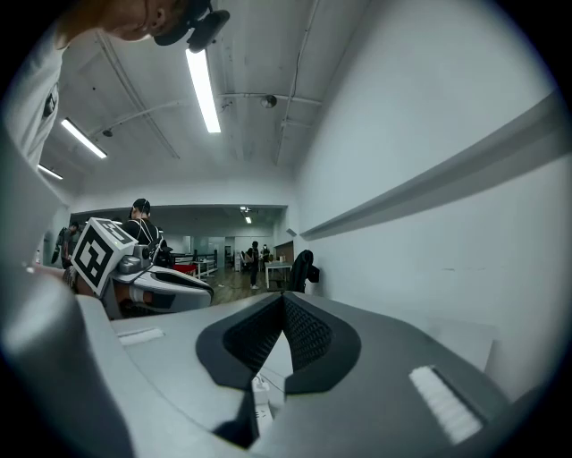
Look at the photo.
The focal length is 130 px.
Input: Can you tell how far the spot at pixel 378,303 is from the camera in cm? Round it. Number only.
Output: 91
Input: Which is closest to the camera between the spot at pixel 208,206 and the spot at pixel 273,251?
Output: spot at pixel 208,206
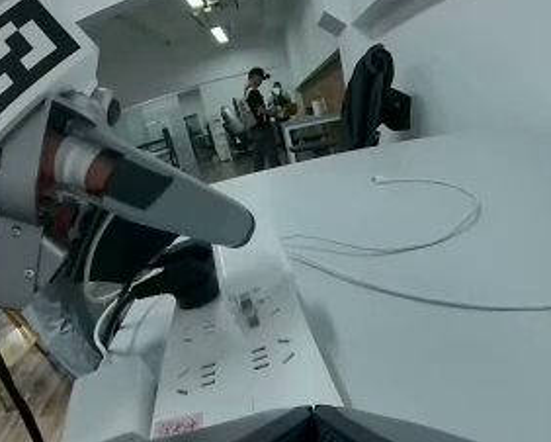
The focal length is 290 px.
Input: Can you tell how far the spot at pixel 84,175 is from the camera in cm? Round it. Number only.
Output: 13
Input: Which is closest to the camera between the spot at pixel 229,317 and the spot at pixel 233,376?
Output: spot at pixel 233,376
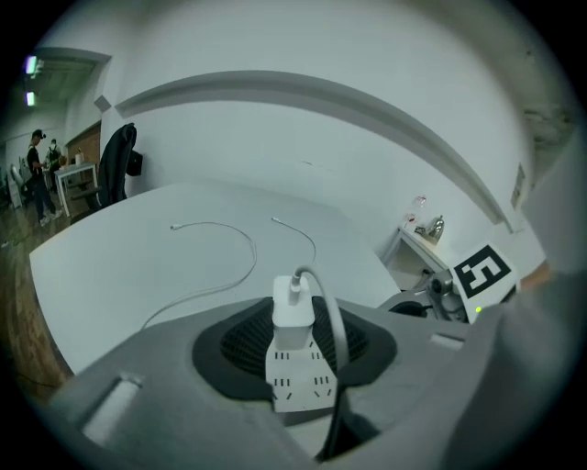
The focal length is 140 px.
Input: Can you tell how far the spot at pixel 166,197 is from the camera in cm? Round it. Number only.
Output: 46
Input: Which is closest to the camera between the spot at pixel 418,216 and the spot at pixel 312,288?
Output: spot at pixel 312,288
